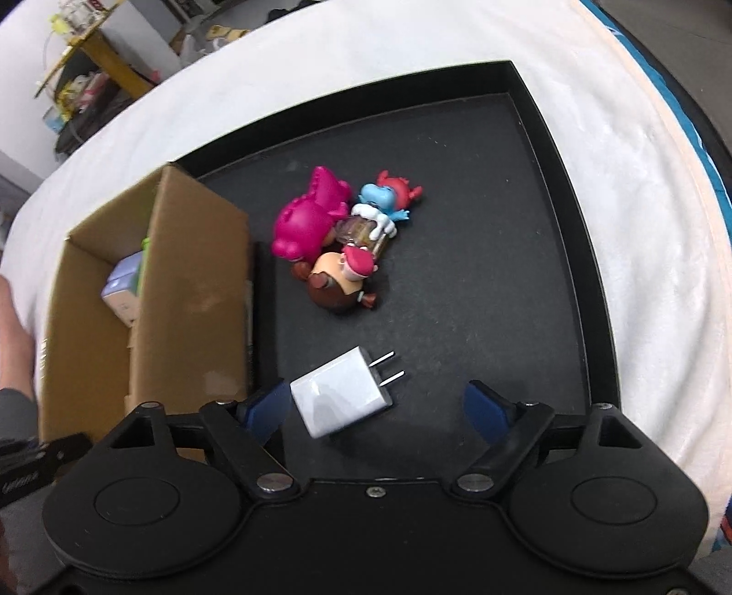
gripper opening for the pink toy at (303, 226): 0.036 m
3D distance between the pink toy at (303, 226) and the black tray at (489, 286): 0.118 m
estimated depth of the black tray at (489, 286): 0.196 m
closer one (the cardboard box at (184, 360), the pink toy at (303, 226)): the cardboard box
